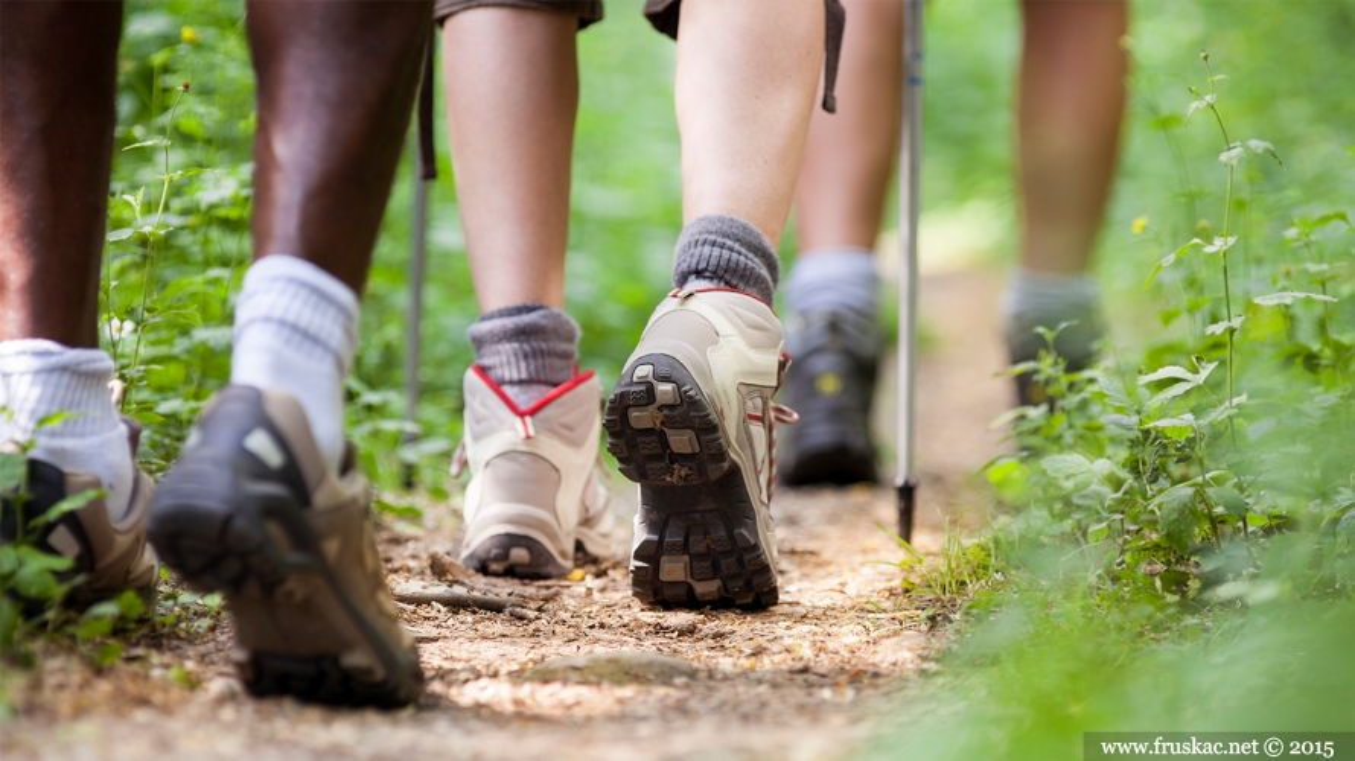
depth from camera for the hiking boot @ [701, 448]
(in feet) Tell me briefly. Approximately 4.3 ft.
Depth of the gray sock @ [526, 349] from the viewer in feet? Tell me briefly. Estimated at 5.1 ft.
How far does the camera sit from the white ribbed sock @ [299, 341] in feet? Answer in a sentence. I'd say 3.6 ft.
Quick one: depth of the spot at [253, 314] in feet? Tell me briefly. 3.6 ft, roughly.
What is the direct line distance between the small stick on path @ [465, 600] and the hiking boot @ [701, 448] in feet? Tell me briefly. About 0.7 ft, straight-line.
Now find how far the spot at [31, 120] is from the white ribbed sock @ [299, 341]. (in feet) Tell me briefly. approx 0.8 ft
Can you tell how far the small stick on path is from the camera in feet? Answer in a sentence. The small stick on path sits about 4.6 ft away.
